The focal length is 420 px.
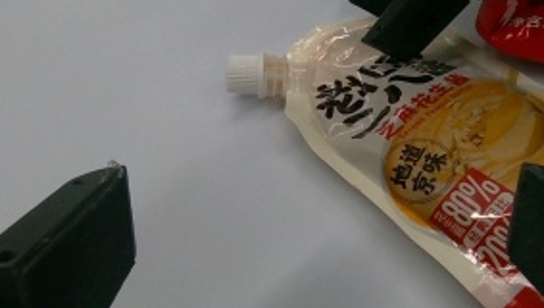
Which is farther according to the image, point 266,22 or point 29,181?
point 266,22

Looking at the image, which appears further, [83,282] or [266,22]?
[266,22]

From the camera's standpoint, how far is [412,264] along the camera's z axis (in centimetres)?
14.3

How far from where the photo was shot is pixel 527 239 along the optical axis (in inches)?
3.44

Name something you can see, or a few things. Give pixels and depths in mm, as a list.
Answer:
- pouch (445, 137): 148 mm

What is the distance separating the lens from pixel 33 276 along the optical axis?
2.38 inches

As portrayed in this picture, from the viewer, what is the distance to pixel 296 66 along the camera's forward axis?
18.9 centimetres

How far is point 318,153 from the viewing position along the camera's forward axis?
16.5 centimetres

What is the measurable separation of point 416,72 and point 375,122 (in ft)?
0.105

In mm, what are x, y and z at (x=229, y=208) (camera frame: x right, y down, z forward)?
(-17, 22, 169)

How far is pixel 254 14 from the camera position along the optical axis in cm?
23.9

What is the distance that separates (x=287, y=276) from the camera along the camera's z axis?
0.149 meters

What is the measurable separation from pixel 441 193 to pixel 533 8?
0.096m

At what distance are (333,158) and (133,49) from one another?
0.144 meters

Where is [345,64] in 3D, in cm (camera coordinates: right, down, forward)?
(3.4, -4.1, 19.3)

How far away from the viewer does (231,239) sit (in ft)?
0.529

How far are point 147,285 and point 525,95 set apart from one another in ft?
0.531

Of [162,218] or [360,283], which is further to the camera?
[162,218]
